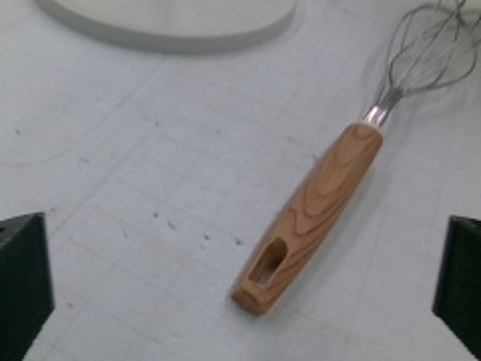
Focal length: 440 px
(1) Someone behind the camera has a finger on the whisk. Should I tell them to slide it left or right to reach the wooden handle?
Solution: left
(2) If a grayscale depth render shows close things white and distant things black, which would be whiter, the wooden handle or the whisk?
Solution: the wooden handle
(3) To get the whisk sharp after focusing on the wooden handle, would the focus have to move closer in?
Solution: no
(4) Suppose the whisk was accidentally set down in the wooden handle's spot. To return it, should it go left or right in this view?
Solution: right
